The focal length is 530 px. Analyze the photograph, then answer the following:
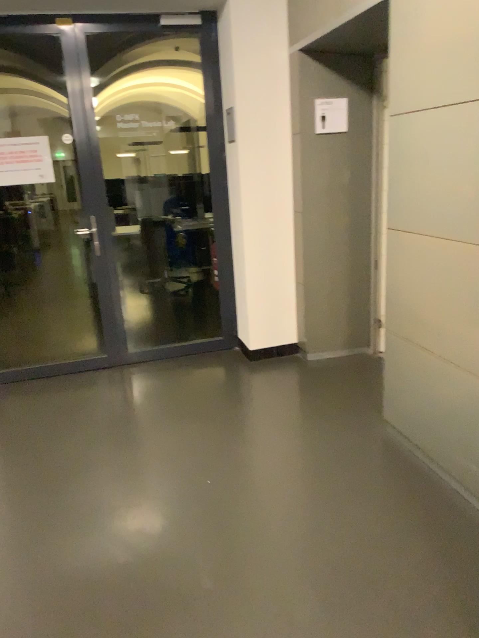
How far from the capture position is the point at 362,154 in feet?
11.7

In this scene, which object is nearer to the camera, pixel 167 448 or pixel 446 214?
pixel 446 214

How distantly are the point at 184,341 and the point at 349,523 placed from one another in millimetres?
2376

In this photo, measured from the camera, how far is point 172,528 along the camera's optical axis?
2160 mm

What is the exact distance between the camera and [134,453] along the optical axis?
275cm

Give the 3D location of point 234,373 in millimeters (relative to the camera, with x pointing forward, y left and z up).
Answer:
(3717, 28, -436)

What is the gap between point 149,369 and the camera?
154 inches

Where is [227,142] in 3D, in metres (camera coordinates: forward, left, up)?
(3.71, 0.08, 1.20)

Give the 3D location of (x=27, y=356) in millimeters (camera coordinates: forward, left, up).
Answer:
(4109, 1643, -346)

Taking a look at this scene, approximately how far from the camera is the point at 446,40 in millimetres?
1930

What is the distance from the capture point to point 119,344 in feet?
13.2

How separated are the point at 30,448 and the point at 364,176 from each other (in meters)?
2.71

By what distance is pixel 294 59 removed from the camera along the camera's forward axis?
11.1 ft

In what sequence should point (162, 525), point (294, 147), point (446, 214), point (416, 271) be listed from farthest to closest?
point (294, 147) > point (416, 271) > point (162, 525) > point (446, 214)

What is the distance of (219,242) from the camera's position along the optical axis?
3992 mm

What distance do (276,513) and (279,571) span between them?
319mm

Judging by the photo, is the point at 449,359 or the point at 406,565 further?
the point at 449,359

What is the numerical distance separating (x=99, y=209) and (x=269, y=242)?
48.4 inches

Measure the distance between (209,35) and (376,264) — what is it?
6.50ft

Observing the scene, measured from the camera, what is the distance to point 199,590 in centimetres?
184

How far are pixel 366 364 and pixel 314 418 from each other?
3.22 feet

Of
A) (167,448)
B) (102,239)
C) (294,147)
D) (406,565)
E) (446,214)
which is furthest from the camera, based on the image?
(102,239)

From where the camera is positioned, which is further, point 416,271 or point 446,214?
point 416,271
